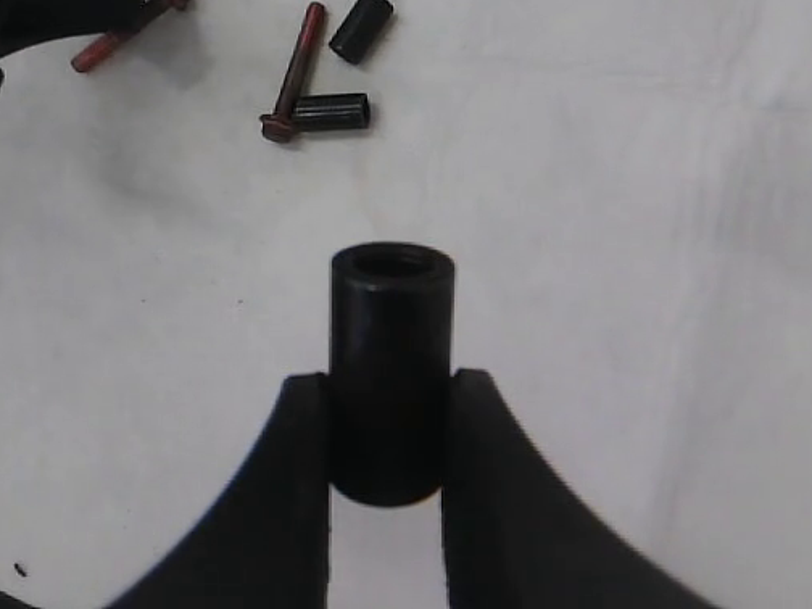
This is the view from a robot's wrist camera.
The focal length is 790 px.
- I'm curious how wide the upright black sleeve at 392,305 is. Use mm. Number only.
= 18
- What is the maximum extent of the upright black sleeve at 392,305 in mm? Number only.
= 38
